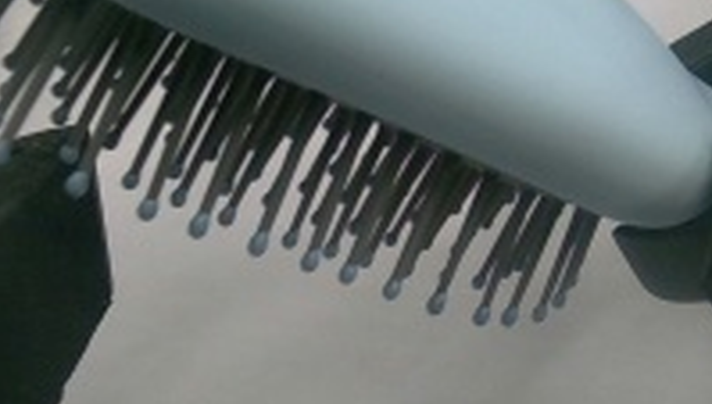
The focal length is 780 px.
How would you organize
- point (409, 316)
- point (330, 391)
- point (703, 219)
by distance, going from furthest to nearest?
point (409, 316) → point (330, 391) → point (703, 219)

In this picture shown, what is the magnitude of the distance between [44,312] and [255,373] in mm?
109

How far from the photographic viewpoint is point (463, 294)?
8.64 inches

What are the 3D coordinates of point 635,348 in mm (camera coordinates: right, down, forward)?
(79, 41, 216)

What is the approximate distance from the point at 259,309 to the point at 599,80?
130 millimetres

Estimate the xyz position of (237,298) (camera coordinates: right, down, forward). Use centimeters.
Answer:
(-3.1, 2.5, 20.5)

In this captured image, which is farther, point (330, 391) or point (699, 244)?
point (330, 391)

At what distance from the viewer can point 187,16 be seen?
80mm

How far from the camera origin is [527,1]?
0.089 m

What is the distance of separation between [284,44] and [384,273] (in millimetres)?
144

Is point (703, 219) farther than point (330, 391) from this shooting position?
No

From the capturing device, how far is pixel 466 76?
8.6 centimetres

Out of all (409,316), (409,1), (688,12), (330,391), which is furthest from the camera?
(688,12)

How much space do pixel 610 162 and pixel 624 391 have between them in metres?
0.128

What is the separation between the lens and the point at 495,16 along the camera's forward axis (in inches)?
3.40

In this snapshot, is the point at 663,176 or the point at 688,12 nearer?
the point at 663,176

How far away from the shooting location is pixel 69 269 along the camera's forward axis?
0.092 m

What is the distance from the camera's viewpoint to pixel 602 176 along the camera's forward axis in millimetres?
98

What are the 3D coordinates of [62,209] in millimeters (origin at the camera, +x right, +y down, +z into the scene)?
(-34, 1, 91)

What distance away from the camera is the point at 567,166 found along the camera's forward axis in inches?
3.78

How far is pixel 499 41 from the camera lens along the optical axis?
87mm

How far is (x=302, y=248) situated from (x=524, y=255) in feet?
0.387
